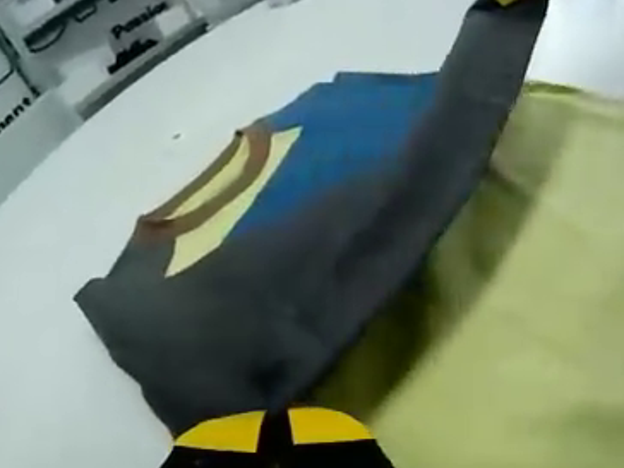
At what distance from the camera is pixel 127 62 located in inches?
67.63

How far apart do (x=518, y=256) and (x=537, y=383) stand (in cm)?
5.8

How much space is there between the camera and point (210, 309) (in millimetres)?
168

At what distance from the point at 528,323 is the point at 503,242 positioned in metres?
0.042

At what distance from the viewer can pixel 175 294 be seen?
187 millimetres

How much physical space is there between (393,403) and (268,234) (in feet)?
0.379

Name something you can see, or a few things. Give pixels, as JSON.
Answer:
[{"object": "yellow template", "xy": [597, 352]}]

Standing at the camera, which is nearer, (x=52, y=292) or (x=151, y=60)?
(x=52, y=292)

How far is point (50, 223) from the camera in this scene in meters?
0.382

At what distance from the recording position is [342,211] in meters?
0.193

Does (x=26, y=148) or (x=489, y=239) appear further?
(x=26, y=148)

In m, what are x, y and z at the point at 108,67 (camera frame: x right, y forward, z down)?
(-1.147, 1.721, -0.994)

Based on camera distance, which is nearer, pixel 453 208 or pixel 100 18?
pixel 453 208

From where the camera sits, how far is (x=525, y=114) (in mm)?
205

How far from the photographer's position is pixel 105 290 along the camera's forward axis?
0.212 metres

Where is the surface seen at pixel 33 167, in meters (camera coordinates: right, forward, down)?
(-0.754, 0.771, -0.195)

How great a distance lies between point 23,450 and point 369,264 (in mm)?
249

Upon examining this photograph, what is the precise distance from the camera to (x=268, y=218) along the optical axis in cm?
21.5
